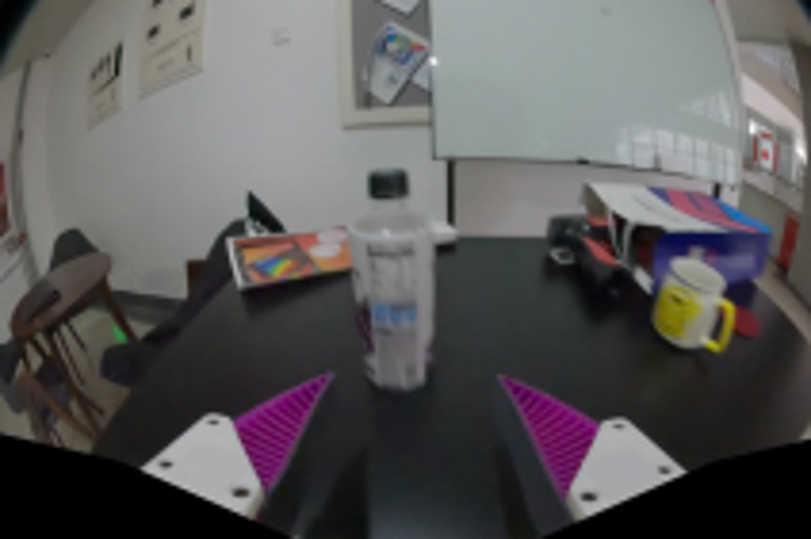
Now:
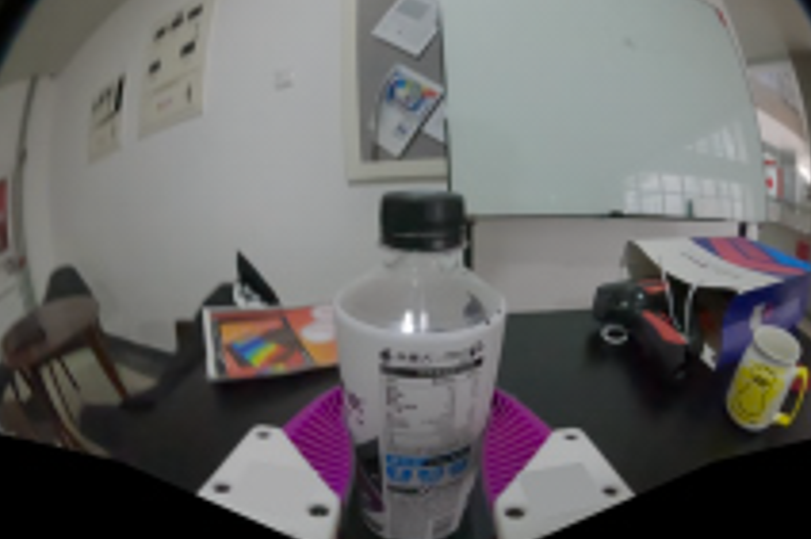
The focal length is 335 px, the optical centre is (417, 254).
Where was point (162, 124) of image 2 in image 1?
[163, 83]
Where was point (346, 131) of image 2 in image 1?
[340, 82]
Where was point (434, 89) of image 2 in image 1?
[422, 44]
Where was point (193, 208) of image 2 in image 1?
[195, 158]
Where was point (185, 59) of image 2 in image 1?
[184, 22]
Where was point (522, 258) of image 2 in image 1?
[502, 197]
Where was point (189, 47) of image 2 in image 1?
[187, 11]
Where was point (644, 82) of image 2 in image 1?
[618, 46]
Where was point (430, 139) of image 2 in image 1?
[418, 88]
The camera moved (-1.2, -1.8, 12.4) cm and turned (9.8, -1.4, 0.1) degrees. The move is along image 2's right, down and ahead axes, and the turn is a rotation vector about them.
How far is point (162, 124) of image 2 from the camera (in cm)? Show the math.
In image 1: (163, 83)
Lens distortion: too large to triangulate
Depth ≈ 121.9 cm
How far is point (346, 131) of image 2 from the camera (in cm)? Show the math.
In image 1: (340, 82)
Lens distortion: too large to triangulate
Depth ≈ 115.4 cm
